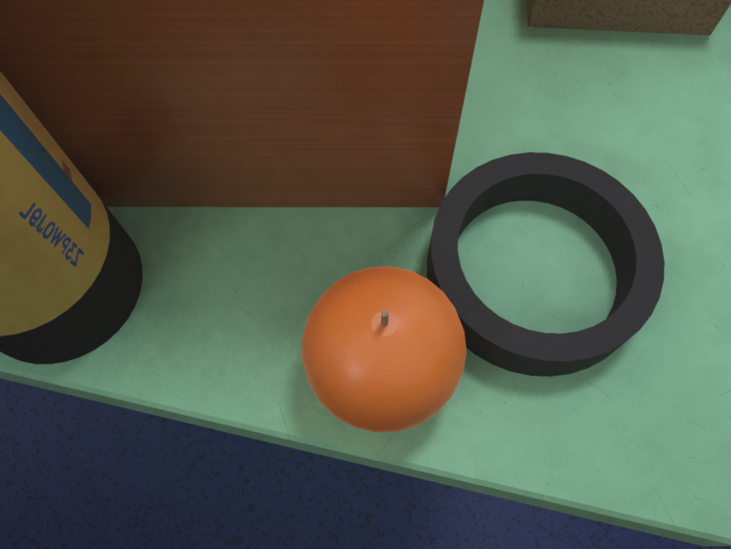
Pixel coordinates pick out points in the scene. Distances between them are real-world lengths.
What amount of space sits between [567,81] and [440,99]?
0.136 metres

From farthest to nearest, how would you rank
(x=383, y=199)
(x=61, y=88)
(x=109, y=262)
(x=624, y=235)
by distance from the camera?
(x=383, y=199)
(x=624, y=235)
(x=109, y=262)
(x=61, y=88)

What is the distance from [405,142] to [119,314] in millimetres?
146

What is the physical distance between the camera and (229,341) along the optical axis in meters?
0.279

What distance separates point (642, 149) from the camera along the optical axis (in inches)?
12.49

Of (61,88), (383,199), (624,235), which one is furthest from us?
(383,199)

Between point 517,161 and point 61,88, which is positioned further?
point 517,161

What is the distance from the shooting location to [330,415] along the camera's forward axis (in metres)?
0.266

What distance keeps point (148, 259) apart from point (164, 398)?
0.068 meters

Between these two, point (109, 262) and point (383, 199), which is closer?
point (109, 262)

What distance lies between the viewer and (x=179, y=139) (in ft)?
0.842

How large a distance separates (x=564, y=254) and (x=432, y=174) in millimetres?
74

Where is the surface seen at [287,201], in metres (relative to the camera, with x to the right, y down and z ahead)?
(-0.038, -0.035, 0.301)

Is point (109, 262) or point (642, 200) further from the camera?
point (642, 200)

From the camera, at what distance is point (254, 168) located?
27.5cm

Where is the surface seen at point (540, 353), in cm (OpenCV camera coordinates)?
(7.0, 3.2, 25.0)

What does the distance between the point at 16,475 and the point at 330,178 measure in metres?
1.124

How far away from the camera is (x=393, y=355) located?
0.709ft

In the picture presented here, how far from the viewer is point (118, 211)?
12.09 inches

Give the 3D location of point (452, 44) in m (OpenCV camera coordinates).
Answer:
(0.029, -0.076, 0.207)

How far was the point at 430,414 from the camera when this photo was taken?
0.232m

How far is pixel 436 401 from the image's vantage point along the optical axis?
8.90 inches

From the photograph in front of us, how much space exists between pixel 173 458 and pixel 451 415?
0.994 meters
